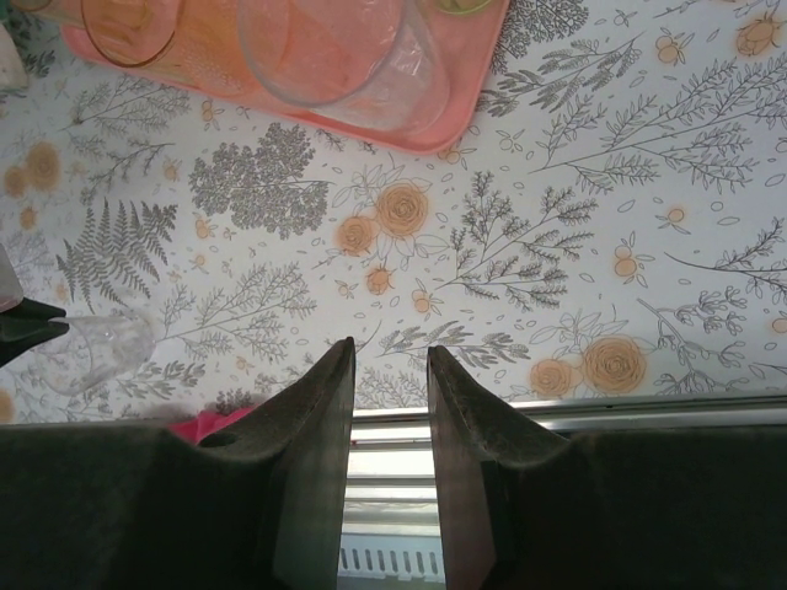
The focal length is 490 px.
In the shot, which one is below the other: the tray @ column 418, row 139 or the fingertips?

the fingertips

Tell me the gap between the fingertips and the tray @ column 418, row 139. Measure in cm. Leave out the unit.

23.0

